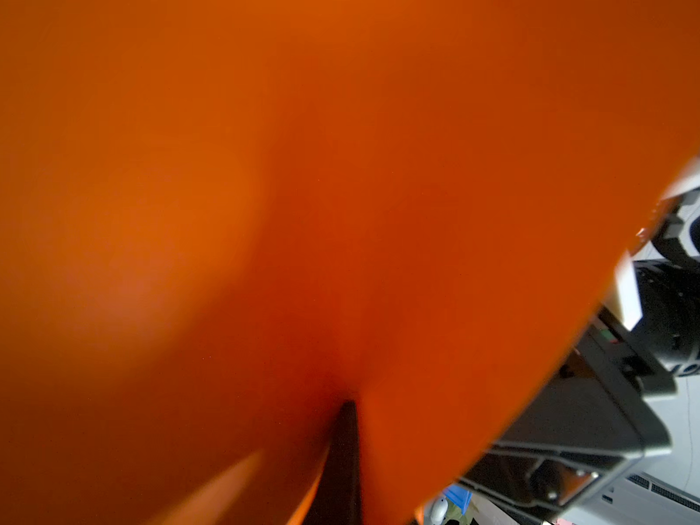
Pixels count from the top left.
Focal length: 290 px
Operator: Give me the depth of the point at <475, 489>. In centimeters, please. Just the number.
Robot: 11.5
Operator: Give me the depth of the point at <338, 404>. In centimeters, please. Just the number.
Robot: 9.9
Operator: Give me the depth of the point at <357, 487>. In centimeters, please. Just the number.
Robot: 6.6
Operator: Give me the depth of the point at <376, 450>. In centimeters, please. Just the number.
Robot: 7.3
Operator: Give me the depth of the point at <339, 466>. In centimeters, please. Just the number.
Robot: 6.9
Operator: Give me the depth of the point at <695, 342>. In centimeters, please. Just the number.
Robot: 14.3
